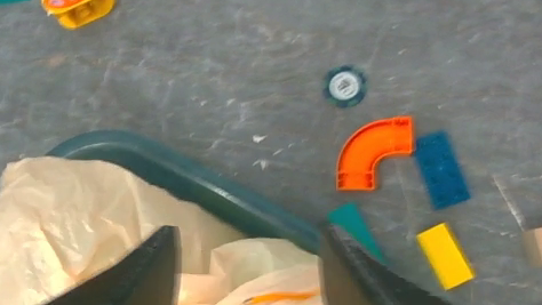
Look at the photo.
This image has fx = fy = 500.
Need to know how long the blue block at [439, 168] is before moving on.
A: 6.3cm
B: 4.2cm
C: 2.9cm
A
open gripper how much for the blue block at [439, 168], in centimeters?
3.1cm
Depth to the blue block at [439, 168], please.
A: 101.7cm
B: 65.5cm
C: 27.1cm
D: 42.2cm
D
